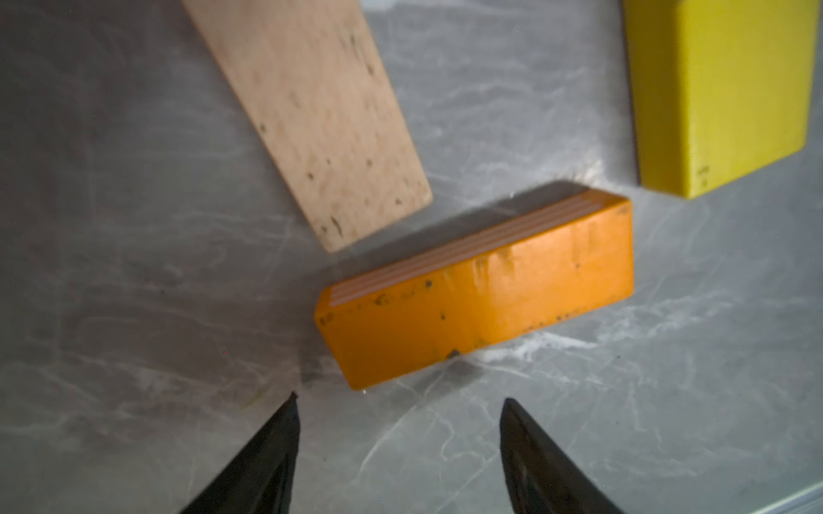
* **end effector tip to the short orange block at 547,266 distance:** 0.06 m
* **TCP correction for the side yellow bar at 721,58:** 0.07 m to the right; 0.10 m up
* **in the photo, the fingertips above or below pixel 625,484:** above
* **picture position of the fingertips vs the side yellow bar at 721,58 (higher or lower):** lower
